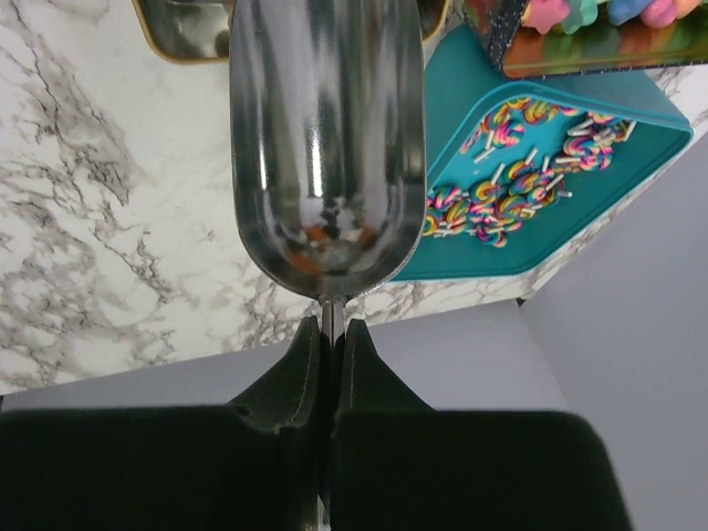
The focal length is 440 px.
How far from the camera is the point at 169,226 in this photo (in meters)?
0.314

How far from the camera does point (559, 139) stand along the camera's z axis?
34.3cm

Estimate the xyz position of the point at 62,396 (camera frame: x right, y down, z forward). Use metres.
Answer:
(-0.359, 0.157, 0.523)

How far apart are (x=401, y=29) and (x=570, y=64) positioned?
0.154 meters

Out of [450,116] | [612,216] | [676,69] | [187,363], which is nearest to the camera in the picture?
[450,116]

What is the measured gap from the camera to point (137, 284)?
36.6 centimetres

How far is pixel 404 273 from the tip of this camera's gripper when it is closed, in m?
0.218

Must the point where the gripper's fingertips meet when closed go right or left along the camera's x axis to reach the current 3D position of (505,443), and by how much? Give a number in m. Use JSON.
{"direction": "right", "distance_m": 0.017}

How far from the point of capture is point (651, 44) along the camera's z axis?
23.7 cm

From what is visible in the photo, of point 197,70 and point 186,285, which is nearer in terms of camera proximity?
point 197,70

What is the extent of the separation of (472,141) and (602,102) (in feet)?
0.272

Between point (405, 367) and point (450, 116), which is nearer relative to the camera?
point (450, 116)

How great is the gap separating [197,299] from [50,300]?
0.382ft

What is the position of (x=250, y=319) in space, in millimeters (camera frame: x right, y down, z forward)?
(-117, 56, 478)

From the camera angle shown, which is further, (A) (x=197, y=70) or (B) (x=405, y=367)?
(B) (x=405, y=367)

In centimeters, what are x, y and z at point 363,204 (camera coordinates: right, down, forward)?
(0.2, -1.7, 11.7)

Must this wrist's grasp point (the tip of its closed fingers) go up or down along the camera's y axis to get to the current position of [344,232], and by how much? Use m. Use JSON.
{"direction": "up", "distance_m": 0.029}

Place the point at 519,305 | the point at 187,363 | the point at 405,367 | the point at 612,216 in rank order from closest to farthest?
1. the point at 612,216
2. the point at 187,363
3. the point at 405,367
4. the point at 519,305

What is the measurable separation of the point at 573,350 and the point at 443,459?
2.191 feet

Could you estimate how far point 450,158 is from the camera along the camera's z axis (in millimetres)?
239

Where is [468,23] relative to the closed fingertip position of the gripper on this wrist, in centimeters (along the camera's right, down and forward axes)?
(6.2, -14.2, 6.7)

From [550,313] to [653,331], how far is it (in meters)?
0.171

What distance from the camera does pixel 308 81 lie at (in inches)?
4.16

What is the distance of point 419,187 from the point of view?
4.82 inches

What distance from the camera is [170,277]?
37.0cm

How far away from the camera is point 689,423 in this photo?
0.461 meters

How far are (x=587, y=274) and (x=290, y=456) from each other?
1.995 ft
